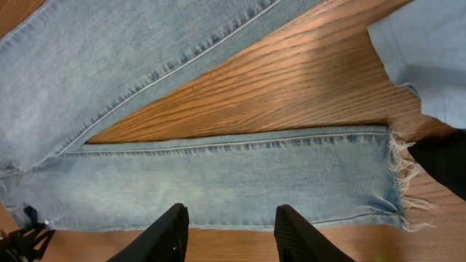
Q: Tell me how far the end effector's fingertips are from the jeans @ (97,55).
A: 12.6 inches.
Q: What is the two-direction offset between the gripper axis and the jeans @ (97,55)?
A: Left 7.2 inches, up 1.2 inches.
